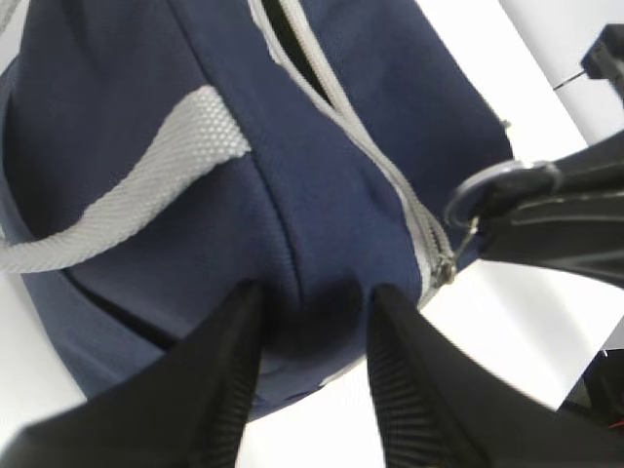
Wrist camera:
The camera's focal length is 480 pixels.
| pixel (x=391, y=391) camera range | 9.7 cm |
| pixel (x=215, y=81) z-depth | 10.8 cm |
| pixel (x=583, y=23) z distance from camera | 59.1 cm |
| front-most of pixel (x=182, y=353), pixel (x=366, y=380) | pixel (x=182, y=353) |
| pixel (x=164, y=360) depth value | 7.9 cm |
| measured distance pixel (x=391, y=391) to pixel (x=215, y=81) | 7.6 cm |
| camera depth of pixel (x=487, y=287) | 46.9 cm |
